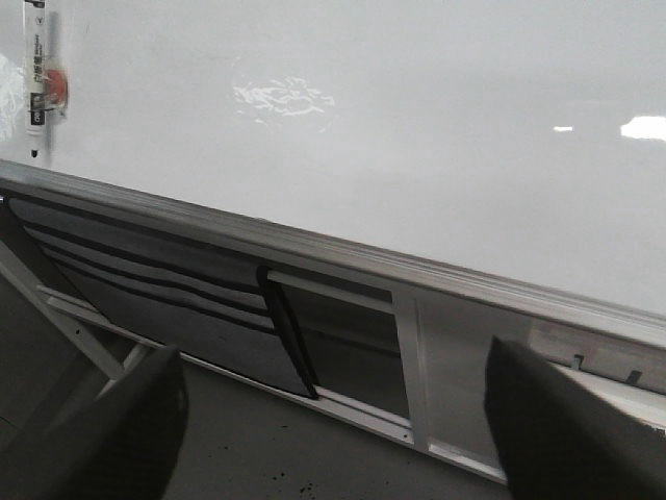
lens-to-surface at column 203, row 322 distance:
25.5 inches.
depth at the surface at column 612, row 305:
11.5 inches.
distance from the surface at column 418, row 31 to the surface at column 581, row 376:
11.5 inches.
